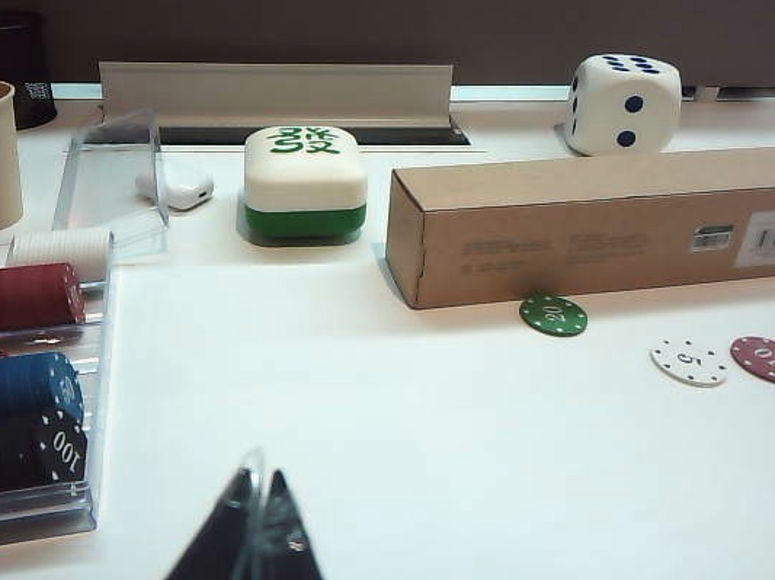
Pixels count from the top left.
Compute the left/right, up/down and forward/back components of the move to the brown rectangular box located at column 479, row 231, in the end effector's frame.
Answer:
3.8 inches right, 4.2 inches down, 10.7 inches forward.
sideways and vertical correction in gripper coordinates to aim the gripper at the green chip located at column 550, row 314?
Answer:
5.6 inches right, 6.1 inches down.
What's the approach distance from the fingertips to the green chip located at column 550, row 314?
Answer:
10.2 inches.
